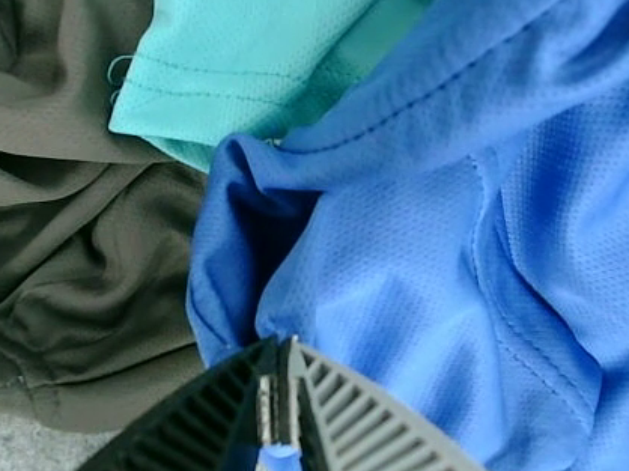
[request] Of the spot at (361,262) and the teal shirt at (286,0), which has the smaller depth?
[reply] spot at (361,262)
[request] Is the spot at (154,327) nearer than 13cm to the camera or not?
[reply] No.
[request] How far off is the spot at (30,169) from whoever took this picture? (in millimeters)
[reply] 169
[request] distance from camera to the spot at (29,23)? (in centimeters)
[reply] 16.5
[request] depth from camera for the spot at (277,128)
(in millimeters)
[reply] 159
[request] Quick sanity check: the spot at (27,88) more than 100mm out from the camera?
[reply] Yes.
